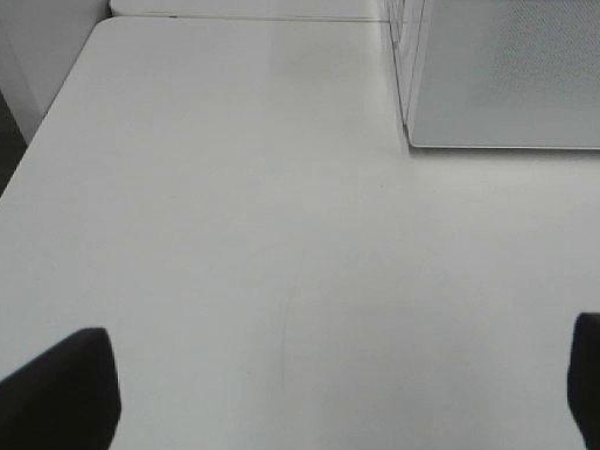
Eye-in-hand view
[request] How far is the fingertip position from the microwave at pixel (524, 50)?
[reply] roughly 0.388 m
